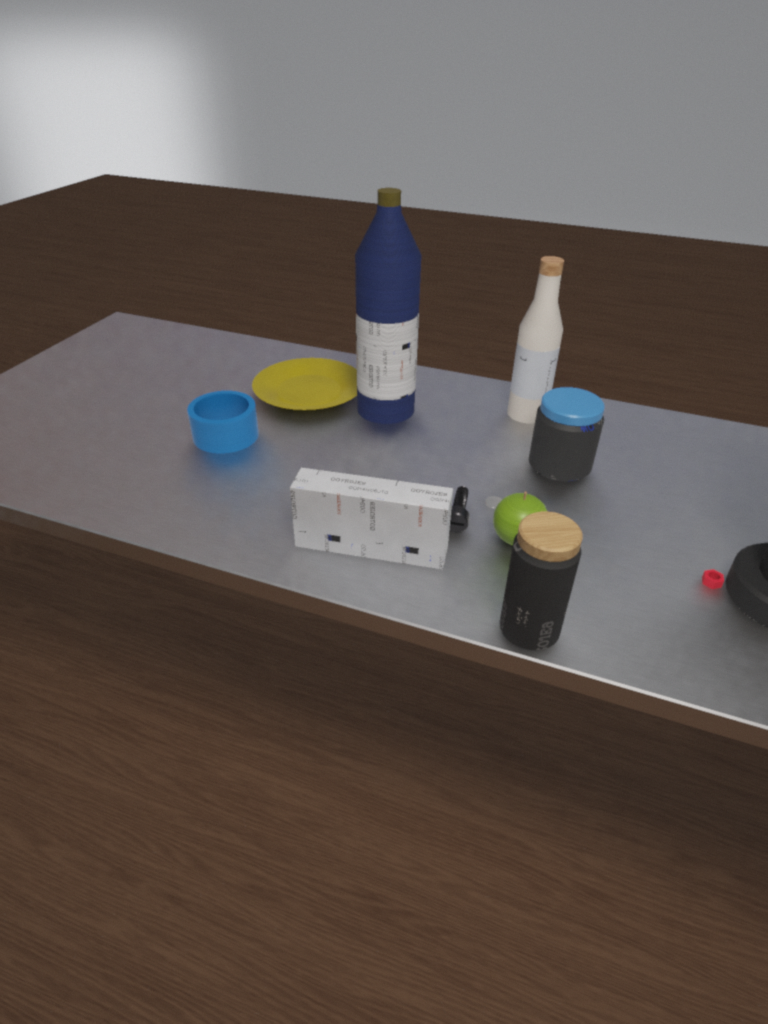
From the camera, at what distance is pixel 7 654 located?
1664 millimetres

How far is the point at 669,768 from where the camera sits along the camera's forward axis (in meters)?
1.440

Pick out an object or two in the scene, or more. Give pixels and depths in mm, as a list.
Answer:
- jar (540, 580): 587 mm

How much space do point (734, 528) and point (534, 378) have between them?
33.1cm

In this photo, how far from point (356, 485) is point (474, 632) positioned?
19.9 centimetres

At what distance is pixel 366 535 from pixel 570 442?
0.968ft

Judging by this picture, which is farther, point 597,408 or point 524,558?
point 597,408

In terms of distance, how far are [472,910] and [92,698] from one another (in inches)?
37.97

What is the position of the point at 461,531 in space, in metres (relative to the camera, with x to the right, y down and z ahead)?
(0.092, 0.023, 0.785)

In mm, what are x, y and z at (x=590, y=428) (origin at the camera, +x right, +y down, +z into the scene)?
(257, -104, 826)

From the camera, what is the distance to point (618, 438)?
0.963m

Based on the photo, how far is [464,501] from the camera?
2.642 ft

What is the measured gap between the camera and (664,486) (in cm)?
87.0

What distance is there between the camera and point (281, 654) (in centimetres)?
167.4

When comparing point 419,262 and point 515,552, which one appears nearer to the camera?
point 515,552

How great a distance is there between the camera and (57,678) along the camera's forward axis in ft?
5.276

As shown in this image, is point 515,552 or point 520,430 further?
point 520,430

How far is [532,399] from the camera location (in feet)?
3.177
